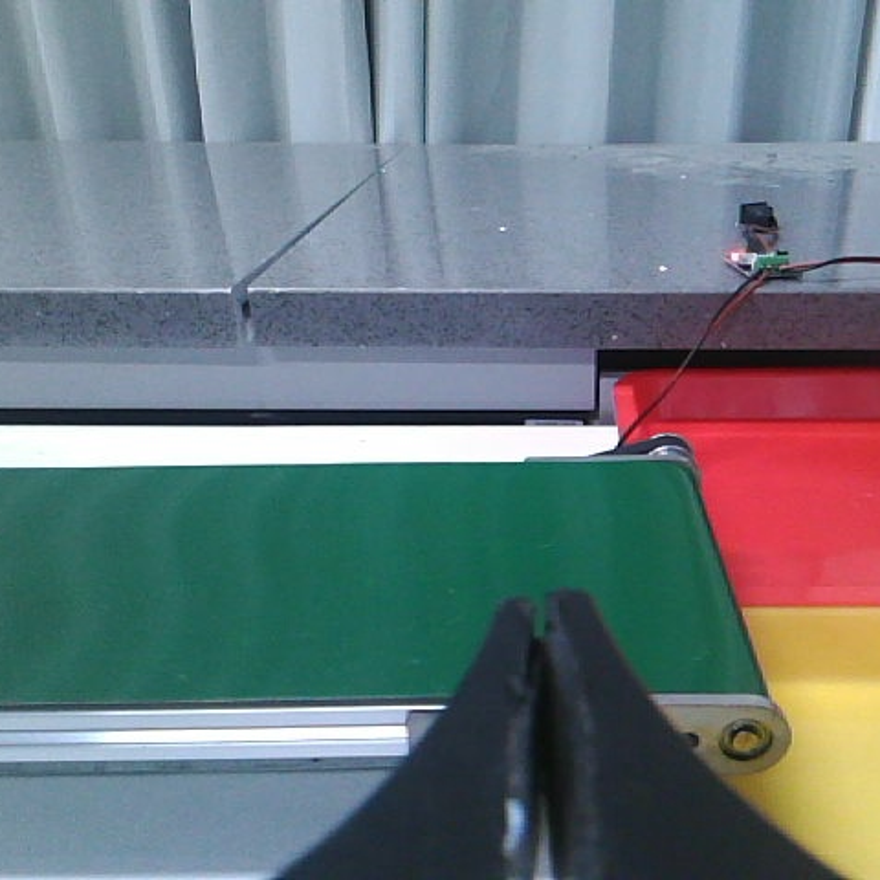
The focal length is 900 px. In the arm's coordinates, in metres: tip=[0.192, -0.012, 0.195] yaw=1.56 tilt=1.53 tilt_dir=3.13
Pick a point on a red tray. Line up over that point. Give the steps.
Red tray: pixel (864, 486)
Spot straight below the gripper: below the image
Gap right in the image ~ 0.173 m
Gap up in the image ~ 0.372 m
Image right, in the arm's axes = (cos(yaw), sin(yaw)) = (cos(1.56), sin(1.56)) = (0.011, 1.000)
Image up, in the arm's axes = (-sin(yaw), cos(yaw)) = (-1.000, 0.011)
Move = gap right * image right + gap up * image up = 0.173 * (0.011, 1.000) + 0.372 * (-1.000, 0.011) = (-0.370, 0.177) m
Target = tip + move = (0.192, -0.012) + (-0.370, 0.177) = (-0.178, 0.165) m
Length of the move = sqrt((-0.370)**2 + 0.177**2) = 0.410 m
Lined up to begin with (within 0.02 m)? 0.410 >= 0.02, so no
